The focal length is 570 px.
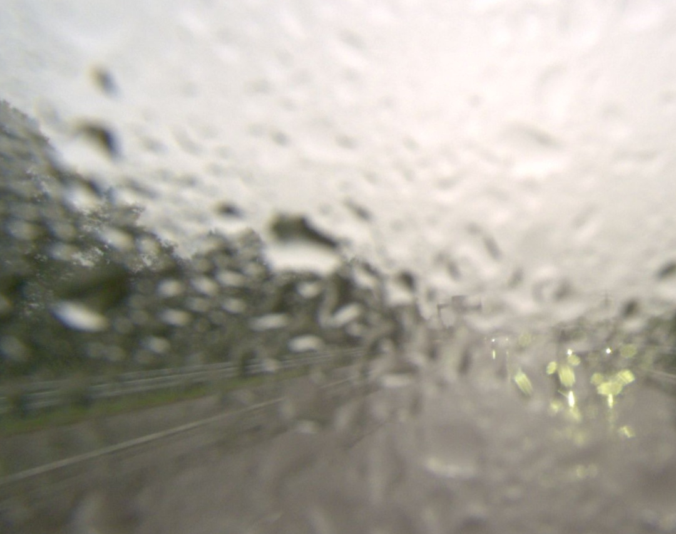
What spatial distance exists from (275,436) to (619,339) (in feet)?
92.0

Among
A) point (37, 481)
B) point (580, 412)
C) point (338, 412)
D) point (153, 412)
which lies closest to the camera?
point (37, 481)

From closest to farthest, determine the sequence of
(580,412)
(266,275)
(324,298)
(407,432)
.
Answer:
(407,432), (580,412), (266,275), (324,298)

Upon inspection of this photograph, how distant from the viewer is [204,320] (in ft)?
169

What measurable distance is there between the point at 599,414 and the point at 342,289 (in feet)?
187

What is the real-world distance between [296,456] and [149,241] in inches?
1415

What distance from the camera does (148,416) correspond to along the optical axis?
15.2 meters

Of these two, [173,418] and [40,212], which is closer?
[173,418]

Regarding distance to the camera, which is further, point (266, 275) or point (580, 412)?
point (266, 275)

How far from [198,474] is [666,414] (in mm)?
7840

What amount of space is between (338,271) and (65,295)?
41488 mm

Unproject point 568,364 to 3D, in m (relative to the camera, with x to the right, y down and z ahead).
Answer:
(9.80, 4.04, 22.39)

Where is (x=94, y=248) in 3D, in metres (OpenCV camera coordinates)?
(-13.83, -0.73, 40.56)

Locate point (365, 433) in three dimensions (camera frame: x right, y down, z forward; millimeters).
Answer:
(550, 2873, 9786)

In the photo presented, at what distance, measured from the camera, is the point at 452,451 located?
6.84 m

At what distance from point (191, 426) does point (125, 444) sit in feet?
6.05

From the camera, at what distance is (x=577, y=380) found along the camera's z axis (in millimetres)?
21889

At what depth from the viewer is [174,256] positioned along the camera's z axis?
4540 cm

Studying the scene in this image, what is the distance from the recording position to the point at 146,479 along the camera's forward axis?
7.72 metres

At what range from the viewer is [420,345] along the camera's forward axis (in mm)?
64604

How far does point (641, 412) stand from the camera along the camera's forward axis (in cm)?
968

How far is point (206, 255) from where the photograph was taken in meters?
51.0

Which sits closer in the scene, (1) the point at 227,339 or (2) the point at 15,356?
(2) the point at 15,356
